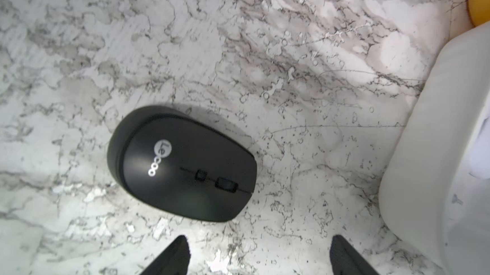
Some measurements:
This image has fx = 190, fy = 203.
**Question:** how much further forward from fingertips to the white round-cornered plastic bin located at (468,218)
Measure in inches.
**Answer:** 4.2 in

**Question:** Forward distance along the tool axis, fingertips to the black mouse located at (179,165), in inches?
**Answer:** 1.4 in

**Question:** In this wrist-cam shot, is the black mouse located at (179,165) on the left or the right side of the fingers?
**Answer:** Left

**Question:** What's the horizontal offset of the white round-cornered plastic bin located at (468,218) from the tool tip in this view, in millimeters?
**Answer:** Right 247 mm

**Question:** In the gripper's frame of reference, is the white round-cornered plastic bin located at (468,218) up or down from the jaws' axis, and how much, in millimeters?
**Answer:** Down 91 mm

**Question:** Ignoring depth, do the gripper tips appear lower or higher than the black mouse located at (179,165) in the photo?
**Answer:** Lower

